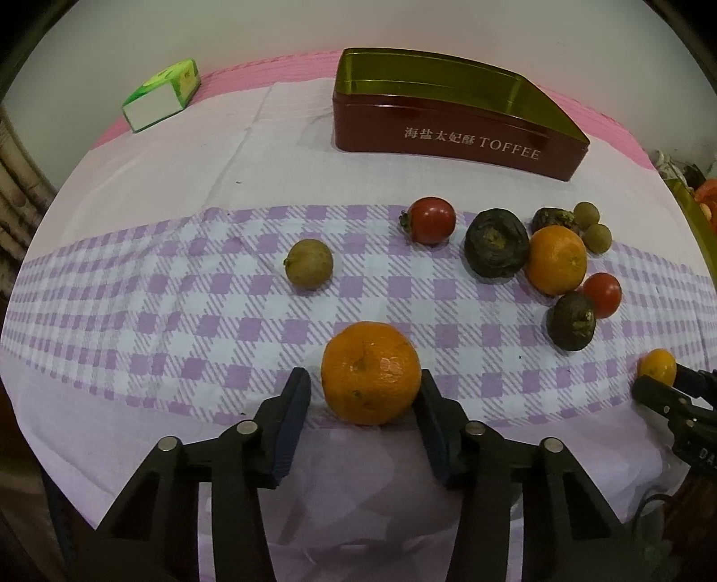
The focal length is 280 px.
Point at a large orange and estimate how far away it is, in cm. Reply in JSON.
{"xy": [369, 364], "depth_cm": 9.7}
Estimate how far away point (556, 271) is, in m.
0.123
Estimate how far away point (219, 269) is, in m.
0.150
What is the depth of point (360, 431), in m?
0.113
